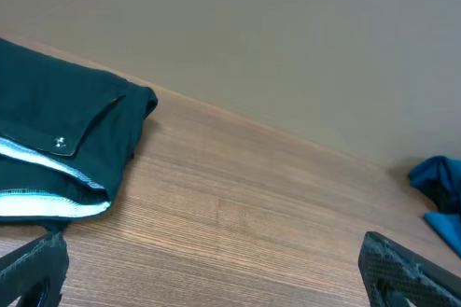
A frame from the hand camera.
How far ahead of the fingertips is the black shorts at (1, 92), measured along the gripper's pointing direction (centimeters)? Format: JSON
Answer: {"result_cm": 23.7}
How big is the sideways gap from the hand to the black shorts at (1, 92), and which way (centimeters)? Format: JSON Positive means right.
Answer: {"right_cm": -22.9}
